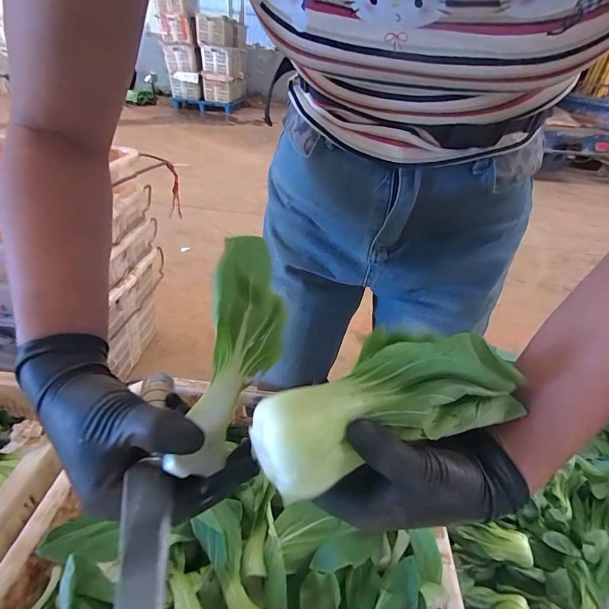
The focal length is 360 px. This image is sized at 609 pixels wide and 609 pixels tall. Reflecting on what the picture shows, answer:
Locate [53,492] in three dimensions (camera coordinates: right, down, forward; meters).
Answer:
(-0.299, 0.224, 0.433)

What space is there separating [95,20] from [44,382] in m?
0.235

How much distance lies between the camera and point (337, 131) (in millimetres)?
381

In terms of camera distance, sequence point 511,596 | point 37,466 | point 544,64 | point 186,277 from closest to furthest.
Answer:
point 544,64 → point 37,466 → point 511,596 → point 186,277

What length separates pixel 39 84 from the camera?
0.842ft

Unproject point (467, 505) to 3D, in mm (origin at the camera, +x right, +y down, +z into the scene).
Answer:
(95, 117, 209)

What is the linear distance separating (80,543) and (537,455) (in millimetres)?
467

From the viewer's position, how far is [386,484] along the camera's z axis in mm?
205

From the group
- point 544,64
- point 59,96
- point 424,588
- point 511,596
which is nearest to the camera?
point 544,64

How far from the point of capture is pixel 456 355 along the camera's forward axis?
0.211 metres

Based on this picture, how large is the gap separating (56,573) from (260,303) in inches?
14.86

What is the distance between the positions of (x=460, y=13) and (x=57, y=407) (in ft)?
1.027

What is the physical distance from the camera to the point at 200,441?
0.201 meters

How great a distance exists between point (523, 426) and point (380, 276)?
27.3 centimetres

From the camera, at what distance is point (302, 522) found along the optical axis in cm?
45.1

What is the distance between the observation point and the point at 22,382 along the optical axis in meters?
0.219

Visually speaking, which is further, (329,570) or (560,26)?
(329,570)

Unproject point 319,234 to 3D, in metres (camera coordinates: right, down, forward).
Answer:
(0.021, -0.095, 0.482)

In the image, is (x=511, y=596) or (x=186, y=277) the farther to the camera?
(x=186, y=277)

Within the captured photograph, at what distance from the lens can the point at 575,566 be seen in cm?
75.9

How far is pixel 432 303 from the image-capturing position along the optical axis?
47.6cm

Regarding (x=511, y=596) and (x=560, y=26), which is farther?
(x=511, y=596)

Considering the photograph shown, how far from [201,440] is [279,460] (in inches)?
2.09
